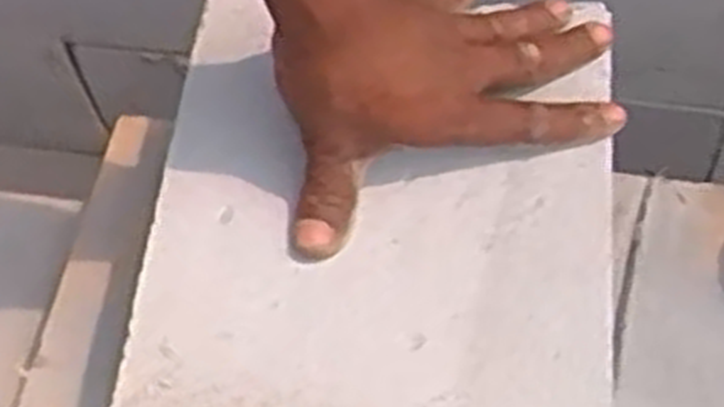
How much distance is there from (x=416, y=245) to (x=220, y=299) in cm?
8.6

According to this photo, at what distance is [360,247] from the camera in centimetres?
50.2

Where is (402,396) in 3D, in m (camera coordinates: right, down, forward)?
(0.016, 0.077, 0.466)

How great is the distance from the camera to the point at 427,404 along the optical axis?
1.523 ft

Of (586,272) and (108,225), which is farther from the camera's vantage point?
(108,225)

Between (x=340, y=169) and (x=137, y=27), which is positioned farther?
(x=137, y=27)

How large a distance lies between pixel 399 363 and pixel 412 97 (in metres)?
0.108

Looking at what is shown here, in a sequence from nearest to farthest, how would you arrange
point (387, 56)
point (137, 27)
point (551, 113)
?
point (387, 56)
point (551, 113)
point (137, 27)

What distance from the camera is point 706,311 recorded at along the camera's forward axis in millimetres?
583

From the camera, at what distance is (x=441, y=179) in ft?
1.689

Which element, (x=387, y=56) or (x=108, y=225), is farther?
(x=108, y=225)

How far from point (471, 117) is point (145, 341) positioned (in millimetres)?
164

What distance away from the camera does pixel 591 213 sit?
1.650 ft

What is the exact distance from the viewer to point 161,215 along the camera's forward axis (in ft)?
1.704

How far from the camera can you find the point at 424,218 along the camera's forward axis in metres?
0.506

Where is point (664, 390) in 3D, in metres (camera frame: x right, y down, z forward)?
(0.147, 0.091, 0.560)

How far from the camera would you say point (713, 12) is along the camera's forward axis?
865mm

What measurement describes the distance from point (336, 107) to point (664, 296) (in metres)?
0.231

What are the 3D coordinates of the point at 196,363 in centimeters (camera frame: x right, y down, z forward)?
(-6.7, 6.5, 48.0)

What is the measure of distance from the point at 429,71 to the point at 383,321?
105mm

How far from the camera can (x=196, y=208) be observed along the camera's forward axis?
1.700ft

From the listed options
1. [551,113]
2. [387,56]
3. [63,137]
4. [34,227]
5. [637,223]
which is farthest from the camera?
[63,137]

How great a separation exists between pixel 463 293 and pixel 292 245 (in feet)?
0.248
